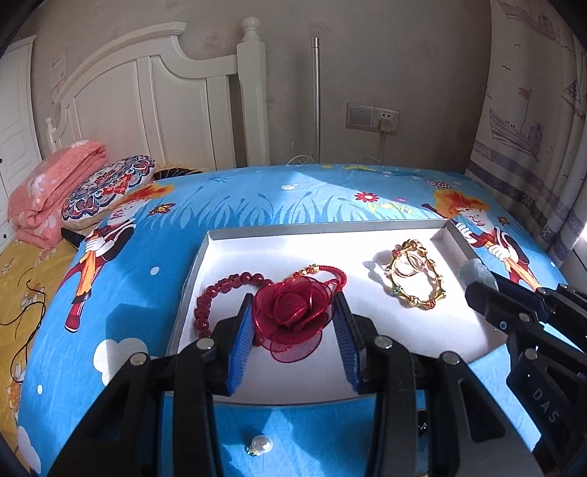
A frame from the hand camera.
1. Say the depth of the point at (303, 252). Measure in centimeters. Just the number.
24.2
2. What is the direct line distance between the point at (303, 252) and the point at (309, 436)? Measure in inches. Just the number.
6.9
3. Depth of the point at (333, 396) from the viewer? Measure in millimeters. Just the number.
135
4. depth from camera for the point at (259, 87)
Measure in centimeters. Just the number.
60.1
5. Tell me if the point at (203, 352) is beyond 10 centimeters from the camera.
No.
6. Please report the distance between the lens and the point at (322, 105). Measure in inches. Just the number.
26.1
